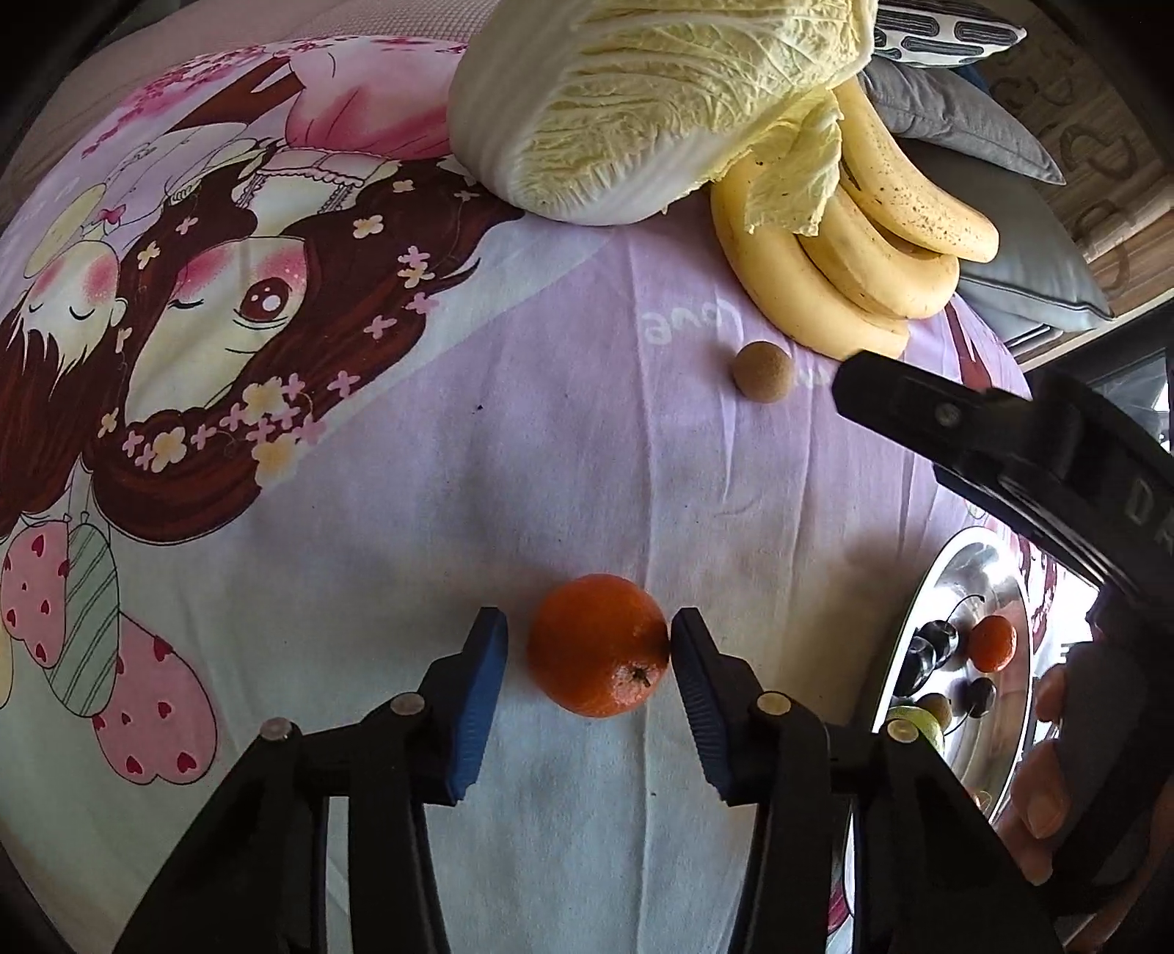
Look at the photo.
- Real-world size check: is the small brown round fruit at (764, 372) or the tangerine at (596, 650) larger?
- The tangerine.
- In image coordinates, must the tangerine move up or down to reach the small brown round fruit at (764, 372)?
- Up.
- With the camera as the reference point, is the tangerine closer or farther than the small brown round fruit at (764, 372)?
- Closer.
